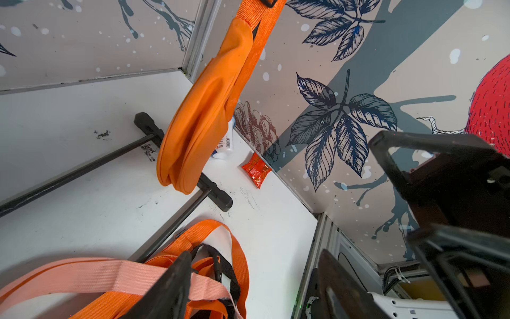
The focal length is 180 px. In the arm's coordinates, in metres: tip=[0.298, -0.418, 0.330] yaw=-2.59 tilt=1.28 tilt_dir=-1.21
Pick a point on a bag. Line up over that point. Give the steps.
Bag: pixel (199, 125)
Spot straight below the gripper: (152, 310)
Error right in the image: about -0.040 m, after correcting for the viewing angle (in raw pixels, the point is right of the landing spot)
Error up in the image: about 0.137 m
Image right, in the arm's axes = (cos(yaw), sin(yaw)) = (cos(-2.59), sin(-2.59)) = (-0.852, -0.524)
Image up, in the arm's axes = (-sin(yaw), cos(yaw)) = (0.524, -0.852)
Move = error right * image right + error up * image up = -0.040 * (-0.852, -0.524) + 0.137 * (0.524, -0.852) = (0.106, -0.096) m
New position = tip + move = (0.298, -0.418) + (0.106, -0.096) = (0.404, -0.514) m
Length of the move = sqrt(0.106^2 + (-0.096)^2) = 0.143 m
Lined up already (within 0.02 m)? 0.143 >= 0.02, so no
